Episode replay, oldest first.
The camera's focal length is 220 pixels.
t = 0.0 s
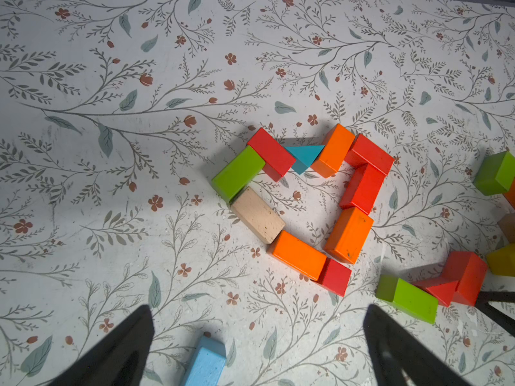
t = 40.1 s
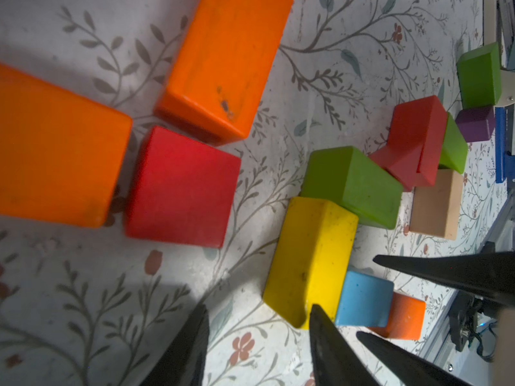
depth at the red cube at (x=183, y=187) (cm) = 7
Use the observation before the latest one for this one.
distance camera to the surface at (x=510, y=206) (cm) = 36
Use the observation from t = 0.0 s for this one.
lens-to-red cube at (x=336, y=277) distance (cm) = 25
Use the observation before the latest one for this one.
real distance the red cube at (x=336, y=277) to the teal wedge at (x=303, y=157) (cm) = 14
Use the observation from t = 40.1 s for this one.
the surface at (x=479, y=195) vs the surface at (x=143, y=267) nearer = surface at (x=143, y=267)
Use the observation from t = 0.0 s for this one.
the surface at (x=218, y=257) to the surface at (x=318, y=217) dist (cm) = 14
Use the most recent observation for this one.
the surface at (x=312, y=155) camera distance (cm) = 13
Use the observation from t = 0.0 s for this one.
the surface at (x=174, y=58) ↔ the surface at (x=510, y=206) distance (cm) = 57
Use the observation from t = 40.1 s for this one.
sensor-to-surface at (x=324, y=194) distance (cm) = 12
